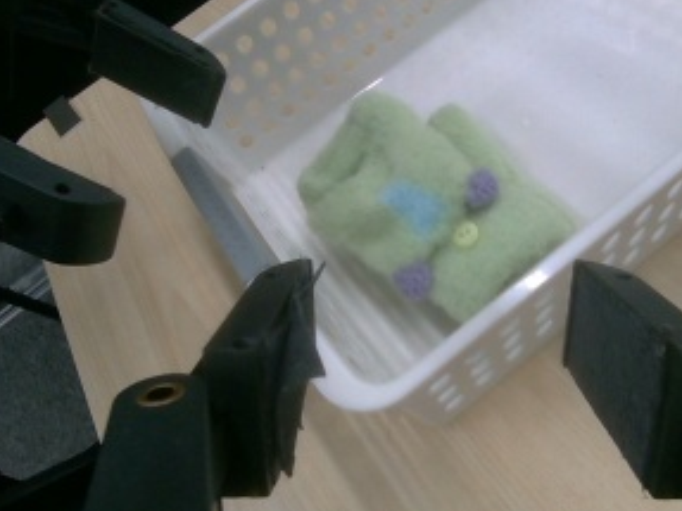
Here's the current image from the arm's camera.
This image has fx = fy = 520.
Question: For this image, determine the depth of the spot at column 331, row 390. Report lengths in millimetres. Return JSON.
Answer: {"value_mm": 145}

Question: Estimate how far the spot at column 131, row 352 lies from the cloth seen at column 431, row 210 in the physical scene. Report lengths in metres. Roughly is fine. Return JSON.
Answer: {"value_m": 0.19}

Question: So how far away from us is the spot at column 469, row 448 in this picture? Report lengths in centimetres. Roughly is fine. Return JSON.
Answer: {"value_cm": 20}

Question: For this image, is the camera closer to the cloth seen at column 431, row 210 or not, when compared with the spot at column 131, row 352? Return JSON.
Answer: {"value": true}

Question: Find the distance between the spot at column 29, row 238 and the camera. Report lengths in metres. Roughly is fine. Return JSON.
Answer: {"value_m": 0.12}

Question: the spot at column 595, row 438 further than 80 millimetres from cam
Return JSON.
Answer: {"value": true}

